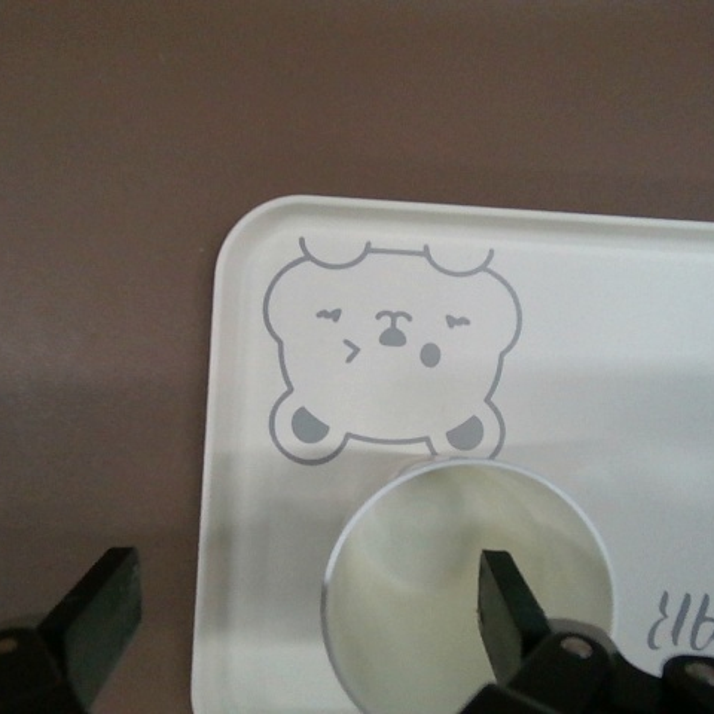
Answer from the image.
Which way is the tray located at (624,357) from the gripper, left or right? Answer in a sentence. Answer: Relative to the gripper, the tray is on the right.
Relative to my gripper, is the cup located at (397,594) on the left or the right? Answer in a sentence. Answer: With the gripper as reference, the cup sits to the right.
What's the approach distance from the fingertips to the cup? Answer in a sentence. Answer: Moving straight along its axis, the tool tip reaches the level of the cup after 58 mm.
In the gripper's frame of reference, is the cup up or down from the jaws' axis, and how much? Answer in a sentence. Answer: In the end effector frame, the vertical misalignment between the approach axis and the cup is 33 mm down.
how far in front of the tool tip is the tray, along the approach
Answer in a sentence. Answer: The fingertips would come level with the tray after a forward move of 76 mm.
